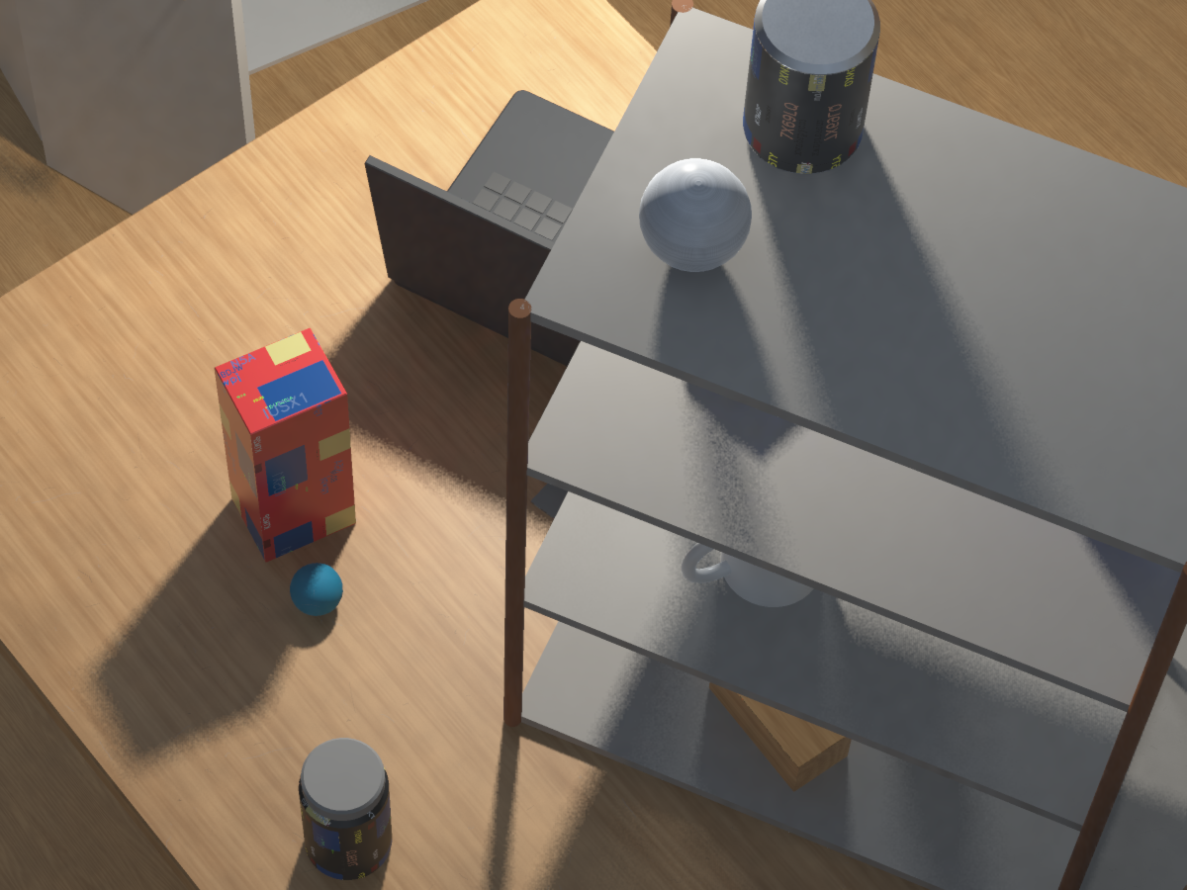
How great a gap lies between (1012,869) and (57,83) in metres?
1.467

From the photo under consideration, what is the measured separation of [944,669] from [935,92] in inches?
57.98

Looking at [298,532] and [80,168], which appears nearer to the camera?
[298,532]

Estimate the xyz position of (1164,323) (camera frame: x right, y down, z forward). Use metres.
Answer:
(0.340, -0.072, 1.977)

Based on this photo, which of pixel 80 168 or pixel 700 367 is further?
pixel 80 168

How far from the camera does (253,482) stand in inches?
95.38

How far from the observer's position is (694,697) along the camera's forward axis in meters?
2.462

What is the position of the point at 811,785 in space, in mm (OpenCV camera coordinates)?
(159, 249, 2429)

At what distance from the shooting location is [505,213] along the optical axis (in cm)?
266.9

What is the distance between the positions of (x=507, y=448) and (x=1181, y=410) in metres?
0.430

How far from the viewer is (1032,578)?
82.64 inches

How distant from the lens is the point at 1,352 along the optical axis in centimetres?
260.8

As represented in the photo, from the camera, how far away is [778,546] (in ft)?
6.907

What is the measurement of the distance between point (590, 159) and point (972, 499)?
26.69 inches

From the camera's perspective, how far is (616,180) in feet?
6.618

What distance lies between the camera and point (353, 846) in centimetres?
233.8

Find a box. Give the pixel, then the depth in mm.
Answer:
(287, 444), 2390 mm

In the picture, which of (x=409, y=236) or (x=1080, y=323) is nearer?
(x=1080, y=323)
